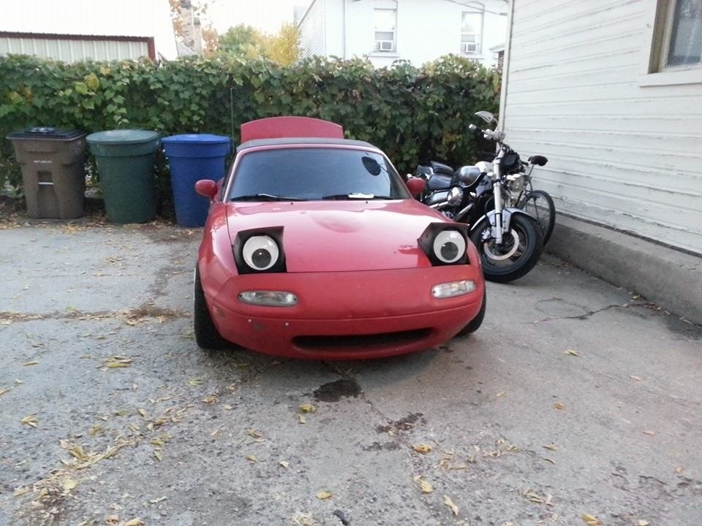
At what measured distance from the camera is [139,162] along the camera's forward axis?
318 inches

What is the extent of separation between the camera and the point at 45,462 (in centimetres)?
269

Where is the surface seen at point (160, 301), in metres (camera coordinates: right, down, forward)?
(-1.62, 0.33, 5.02)

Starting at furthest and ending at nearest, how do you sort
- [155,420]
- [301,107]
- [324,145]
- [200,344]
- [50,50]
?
1. [50,50]
2. [301,107]
3. [324,145]
4. [200,344]
5. [155,420]

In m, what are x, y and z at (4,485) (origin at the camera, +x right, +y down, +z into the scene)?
(-1.48, 0.95, 2.52)

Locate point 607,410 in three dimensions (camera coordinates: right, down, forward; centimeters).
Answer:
(142, 82, 328)

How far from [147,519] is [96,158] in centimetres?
666

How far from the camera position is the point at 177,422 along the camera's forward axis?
307 cm

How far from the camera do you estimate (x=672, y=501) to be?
98.9 inches

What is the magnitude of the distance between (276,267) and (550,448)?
1.70m

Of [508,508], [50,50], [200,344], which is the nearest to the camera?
[508,508]

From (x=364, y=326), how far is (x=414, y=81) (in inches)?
272

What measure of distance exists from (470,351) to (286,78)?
6.08 m

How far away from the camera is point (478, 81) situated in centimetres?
929

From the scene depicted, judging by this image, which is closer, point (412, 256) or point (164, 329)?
point (412, 256)

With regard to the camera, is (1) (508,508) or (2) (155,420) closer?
(1) (508,508)

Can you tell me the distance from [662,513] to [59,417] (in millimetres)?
2891

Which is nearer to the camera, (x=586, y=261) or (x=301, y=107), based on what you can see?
(x=586, y=261)

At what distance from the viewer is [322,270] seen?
130 inches

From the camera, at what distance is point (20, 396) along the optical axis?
331 centimetres

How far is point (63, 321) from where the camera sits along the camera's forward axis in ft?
14.8

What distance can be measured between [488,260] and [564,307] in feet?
3.47
